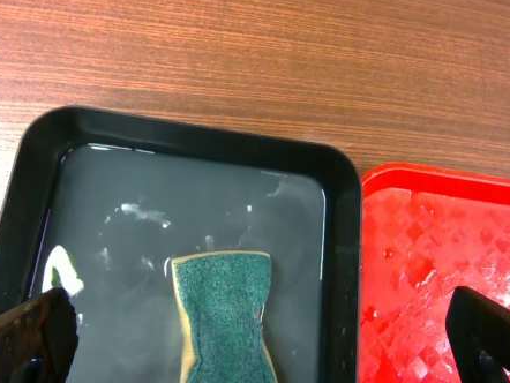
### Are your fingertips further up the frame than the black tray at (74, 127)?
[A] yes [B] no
[B] no

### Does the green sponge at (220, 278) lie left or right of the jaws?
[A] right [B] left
[B] left

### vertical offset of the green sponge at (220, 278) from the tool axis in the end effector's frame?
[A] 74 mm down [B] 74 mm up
[A] 74 mm down

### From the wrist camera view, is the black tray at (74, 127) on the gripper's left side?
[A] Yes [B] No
[A] Yes

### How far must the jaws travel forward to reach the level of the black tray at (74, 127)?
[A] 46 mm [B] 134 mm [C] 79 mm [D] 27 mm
[B] 134 mm

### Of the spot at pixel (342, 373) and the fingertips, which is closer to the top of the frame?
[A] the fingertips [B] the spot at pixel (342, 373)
[A] the fingertips

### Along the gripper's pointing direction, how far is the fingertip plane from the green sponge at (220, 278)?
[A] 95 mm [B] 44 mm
[A] 95 mm

